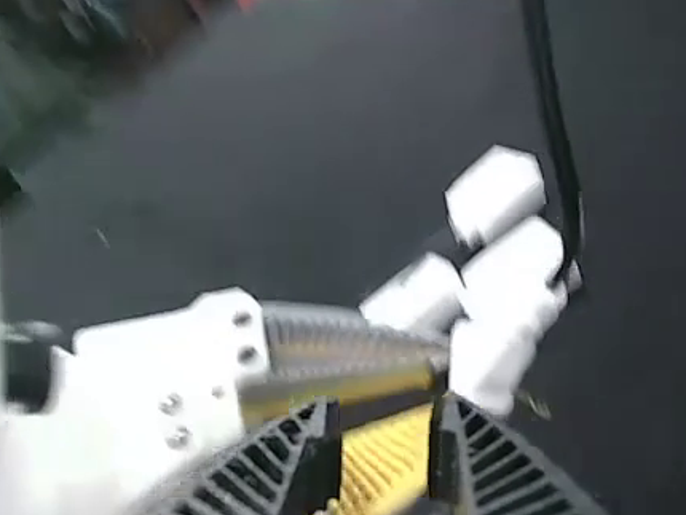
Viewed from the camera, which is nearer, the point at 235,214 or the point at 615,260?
the point at 615,260

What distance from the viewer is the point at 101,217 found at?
0.564 meters

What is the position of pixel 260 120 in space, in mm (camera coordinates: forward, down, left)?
(545, -101, 61)

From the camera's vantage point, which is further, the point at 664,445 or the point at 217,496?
the point at 664,445

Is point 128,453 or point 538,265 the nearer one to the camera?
point 128,453

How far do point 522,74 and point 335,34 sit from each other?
184mm

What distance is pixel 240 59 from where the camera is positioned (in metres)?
0.618

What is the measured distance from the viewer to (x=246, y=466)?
0.349ft

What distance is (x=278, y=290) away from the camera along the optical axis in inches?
16.64

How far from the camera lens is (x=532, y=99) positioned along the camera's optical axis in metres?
0.424

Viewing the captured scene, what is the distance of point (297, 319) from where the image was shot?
0.183 m

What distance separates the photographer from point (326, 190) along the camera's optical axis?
0.460 m

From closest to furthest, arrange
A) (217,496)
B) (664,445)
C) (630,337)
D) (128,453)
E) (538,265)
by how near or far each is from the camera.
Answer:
(217,496), (128,453), (664,445), (630,337), (538,265)

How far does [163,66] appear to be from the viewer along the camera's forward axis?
677mm

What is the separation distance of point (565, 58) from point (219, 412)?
0.351 m

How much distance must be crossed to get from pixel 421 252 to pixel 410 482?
0.233 meters

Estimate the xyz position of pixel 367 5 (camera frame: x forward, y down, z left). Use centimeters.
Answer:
(57.6, -19.7, -2.0)

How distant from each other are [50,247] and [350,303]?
29.2cm

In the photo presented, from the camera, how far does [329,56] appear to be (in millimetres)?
557

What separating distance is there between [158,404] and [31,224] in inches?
19.71

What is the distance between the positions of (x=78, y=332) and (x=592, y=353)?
0.334 m

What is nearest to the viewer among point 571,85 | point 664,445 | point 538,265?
point 664,445

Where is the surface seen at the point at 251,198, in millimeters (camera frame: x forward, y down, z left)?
(491, -39, 61)
